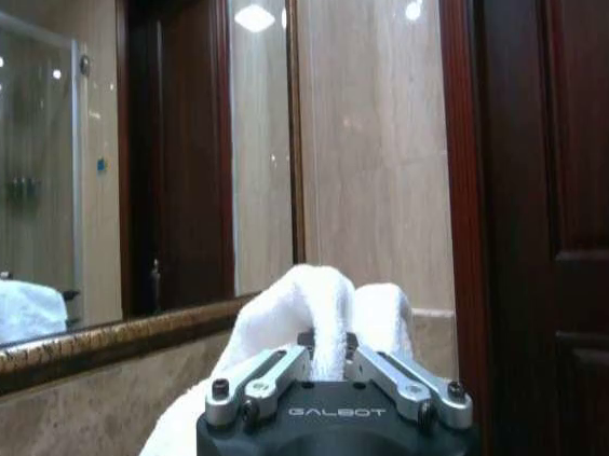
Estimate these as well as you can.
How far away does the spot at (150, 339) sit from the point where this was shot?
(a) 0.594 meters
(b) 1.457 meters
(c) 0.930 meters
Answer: (a)
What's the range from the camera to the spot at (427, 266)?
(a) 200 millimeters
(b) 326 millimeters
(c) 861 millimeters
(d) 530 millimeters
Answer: (c)
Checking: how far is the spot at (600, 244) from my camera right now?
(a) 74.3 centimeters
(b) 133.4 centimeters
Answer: (a)
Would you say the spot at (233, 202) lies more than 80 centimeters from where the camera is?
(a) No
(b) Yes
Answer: (b)
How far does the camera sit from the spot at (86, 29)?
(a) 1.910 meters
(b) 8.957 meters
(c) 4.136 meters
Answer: (a)
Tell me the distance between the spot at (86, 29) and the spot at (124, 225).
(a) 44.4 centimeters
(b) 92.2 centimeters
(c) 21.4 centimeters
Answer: (b)
